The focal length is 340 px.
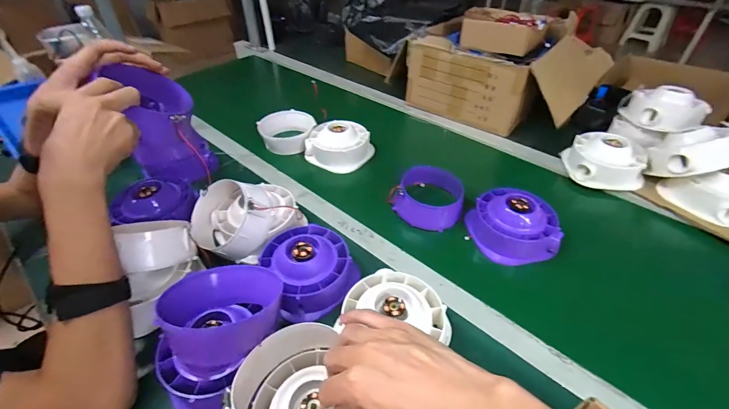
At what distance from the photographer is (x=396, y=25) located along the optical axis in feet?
3.043

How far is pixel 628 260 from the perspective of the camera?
26.08 inches

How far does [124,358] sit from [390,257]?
0.371 metres

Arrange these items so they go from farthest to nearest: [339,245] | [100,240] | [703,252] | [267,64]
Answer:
[267,64] → [703,252] → [339,245] → [100,240]

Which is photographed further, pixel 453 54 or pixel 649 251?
pixel 453 54

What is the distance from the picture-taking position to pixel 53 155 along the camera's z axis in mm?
349

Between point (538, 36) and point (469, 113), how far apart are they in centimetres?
25.2

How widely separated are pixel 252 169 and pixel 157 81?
25.7 centimetres

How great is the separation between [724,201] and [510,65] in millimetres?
449

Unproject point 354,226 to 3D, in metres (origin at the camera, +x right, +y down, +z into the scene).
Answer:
(-0.019, 0.038, 0.612)

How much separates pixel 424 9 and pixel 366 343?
1.218m

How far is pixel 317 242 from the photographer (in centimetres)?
49.7

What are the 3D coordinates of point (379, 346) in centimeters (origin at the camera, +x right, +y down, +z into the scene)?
(1.1, 10.6, 25.5)

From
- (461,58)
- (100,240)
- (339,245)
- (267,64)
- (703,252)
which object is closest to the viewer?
(100,240)

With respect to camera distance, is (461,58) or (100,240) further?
(461,58)

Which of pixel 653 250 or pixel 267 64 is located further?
pixel 267 64

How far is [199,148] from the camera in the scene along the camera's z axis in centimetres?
68.7

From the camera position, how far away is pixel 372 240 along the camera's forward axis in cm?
59.0

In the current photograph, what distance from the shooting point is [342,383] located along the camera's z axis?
24.5cm

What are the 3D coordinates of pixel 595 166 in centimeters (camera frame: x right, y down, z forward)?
(44.6, -7.4, 66.1)

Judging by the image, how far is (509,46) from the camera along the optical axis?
0.859m

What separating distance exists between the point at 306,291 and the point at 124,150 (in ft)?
0.895

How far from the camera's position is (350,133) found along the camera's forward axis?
2.478 feet
